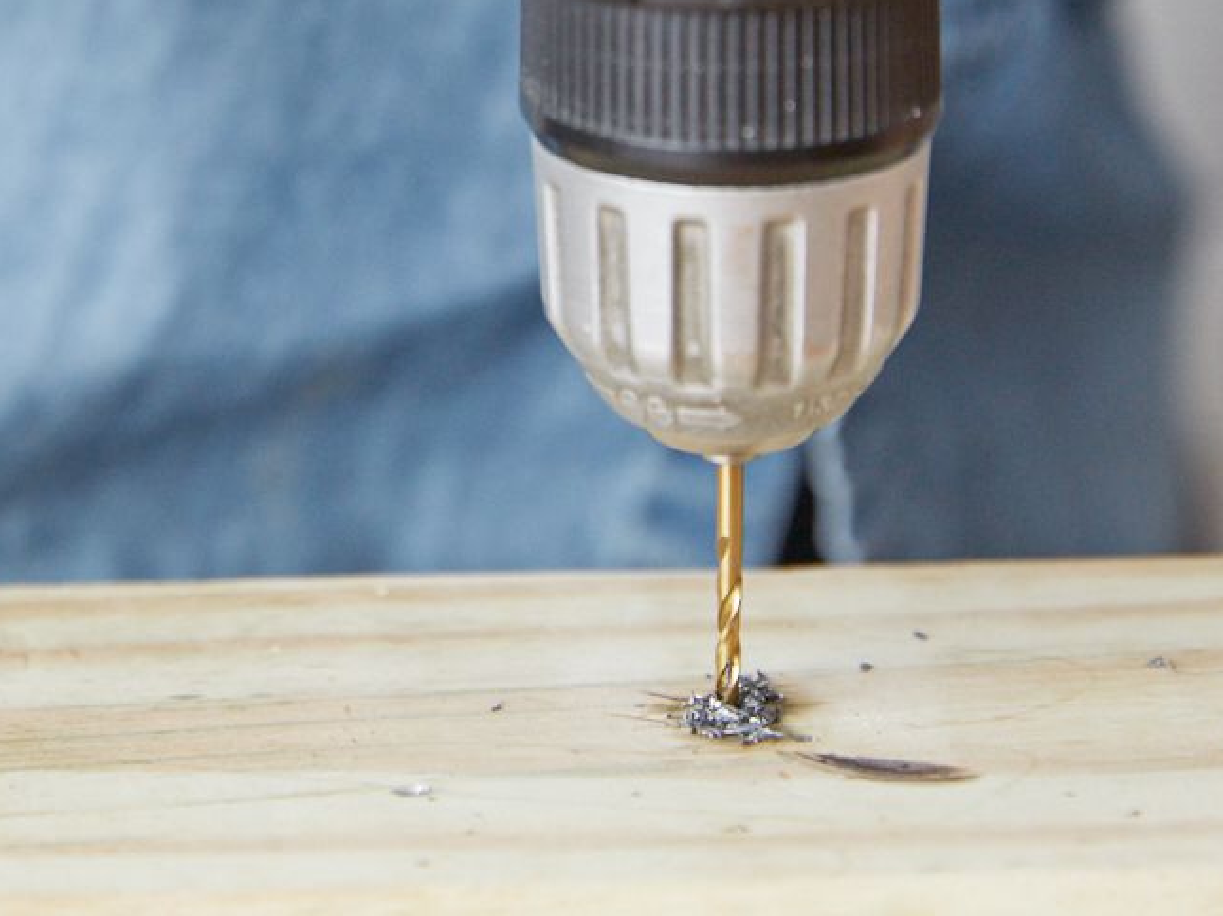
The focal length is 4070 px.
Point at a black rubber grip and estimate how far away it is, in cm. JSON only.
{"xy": [729, 84], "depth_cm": 37.8}
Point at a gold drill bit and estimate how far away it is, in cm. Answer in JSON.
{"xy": [729, 581], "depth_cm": 42.5}
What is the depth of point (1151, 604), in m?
0.44
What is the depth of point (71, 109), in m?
0.54
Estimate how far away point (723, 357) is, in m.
0.38
